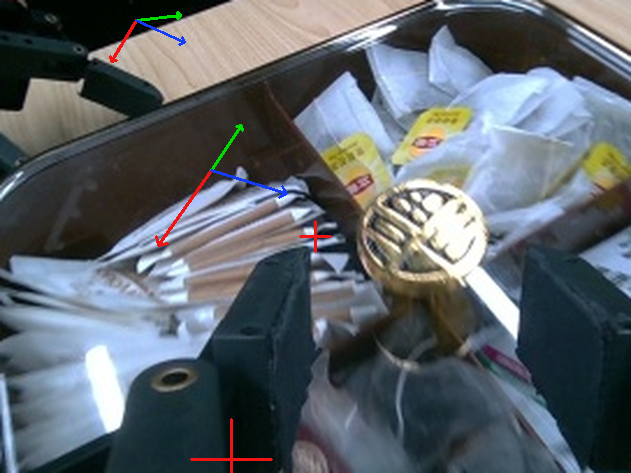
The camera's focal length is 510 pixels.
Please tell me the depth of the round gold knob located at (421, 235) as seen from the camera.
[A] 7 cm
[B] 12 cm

B

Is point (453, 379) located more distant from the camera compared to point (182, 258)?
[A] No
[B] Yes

A

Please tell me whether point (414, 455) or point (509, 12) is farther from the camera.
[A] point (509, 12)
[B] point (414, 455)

A

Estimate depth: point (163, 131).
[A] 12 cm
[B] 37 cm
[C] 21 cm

C

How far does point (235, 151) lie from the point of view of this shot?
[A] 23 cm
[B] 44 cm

A

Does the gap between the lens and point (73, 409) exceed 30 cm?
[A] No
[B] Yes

A

